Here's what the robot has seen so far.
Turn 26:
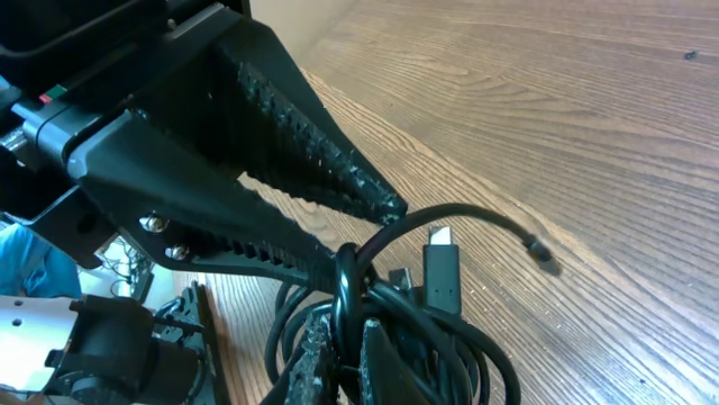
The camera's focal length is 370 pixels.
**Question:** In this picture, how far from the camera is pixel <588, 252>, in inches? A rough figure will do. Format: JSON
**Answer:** {"result_in": 12}

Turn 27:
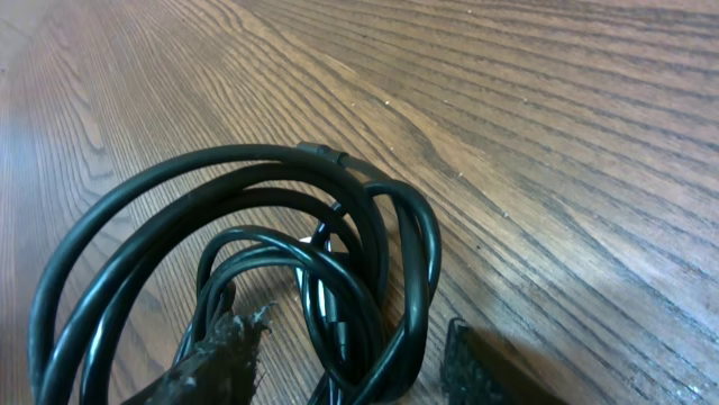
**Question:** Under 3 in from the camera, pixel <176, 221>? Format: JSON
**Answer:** {"result": false}

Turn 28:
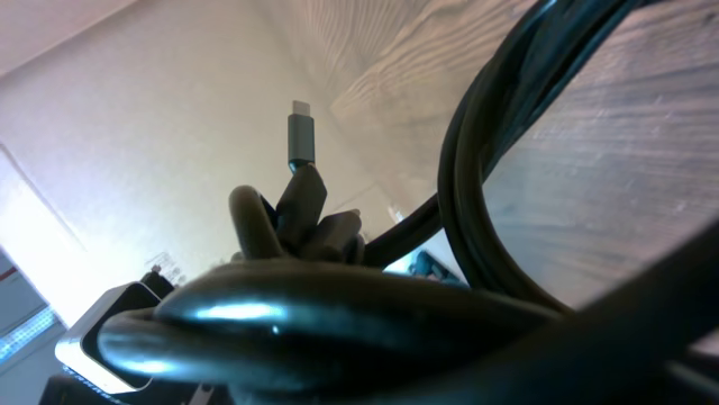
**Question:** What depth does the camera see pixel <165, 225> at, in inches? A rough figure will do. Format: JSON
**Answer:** {"result_in": 35}

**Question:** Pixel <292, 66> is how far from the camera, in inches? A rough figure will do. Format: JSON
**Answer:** {"result_in": 35}

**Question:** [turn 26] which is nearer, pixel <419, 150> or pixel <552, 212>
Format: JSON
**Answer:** {"result": "pixel <552, 212>"}

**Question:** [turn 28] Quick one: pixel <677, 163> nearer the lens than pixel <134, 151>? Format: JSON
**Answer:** {"result": true}

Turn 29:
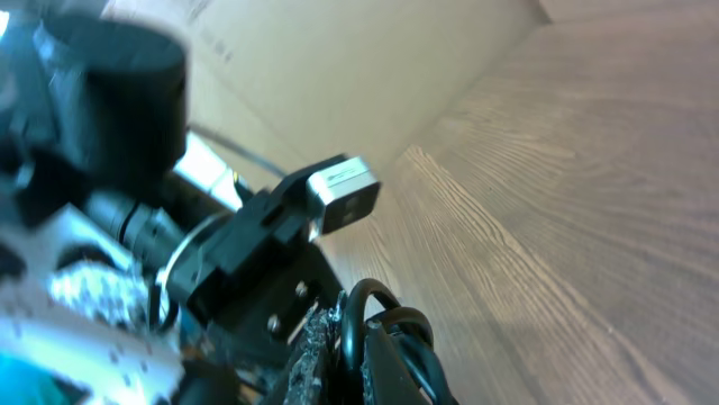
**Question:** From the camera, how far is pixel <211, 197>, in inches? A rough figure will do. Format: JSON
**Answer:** {"result_in": 8}

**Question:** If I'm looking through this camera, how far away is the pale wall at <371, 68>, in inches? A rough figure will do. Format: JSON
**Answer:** {"result_in": 33}

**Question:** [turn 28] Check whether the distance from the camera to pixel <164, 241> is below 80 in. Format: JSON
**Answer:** {"result": true}

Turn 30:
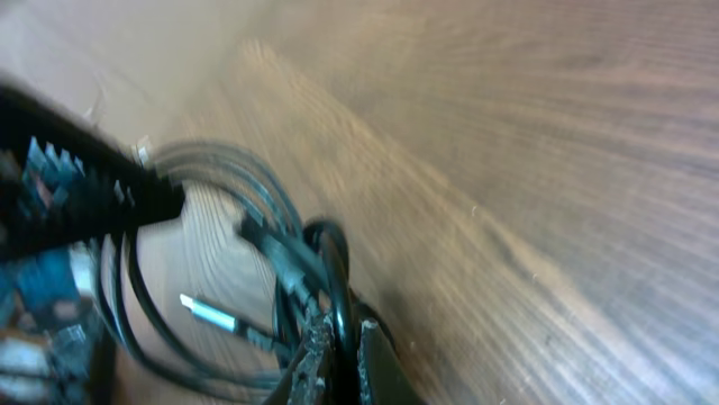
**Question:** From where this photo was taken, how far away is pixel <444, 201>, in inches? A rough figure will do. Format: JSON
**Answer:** {"result_in": 9}

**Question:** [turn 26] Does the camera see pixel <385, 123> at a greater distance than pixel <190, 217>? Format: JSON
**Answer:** {"result": true}

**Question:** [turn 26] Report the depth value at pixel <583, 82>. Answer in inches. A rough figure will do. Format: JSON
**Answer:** {"result_in": 15}

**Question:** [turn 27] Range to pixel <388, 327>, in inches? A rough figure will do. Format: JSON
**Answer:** {"result_in": 5}

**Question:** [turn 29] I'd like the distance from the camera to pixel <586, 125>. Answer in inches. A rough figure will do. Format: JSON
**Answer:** {"result_in": 18}

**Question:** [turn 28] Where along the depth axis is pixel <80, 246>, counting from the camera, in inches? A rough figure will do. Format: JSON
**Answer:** {"result_in": 35}

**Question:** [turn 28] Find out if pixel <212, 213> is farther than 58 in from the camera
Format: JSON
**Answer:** {"result": false}

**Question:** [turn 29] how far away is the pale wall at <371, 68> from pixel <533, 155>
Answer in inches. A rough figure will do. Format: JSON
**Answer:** {"result_in": 18}

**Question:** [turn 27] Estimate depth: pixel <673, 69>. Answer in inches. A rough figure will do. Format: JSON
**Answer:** {"result_in": 5}

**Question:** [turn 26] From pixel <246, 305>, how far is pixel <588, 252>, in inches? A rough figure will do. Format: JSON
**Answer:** {"result_in": 15}

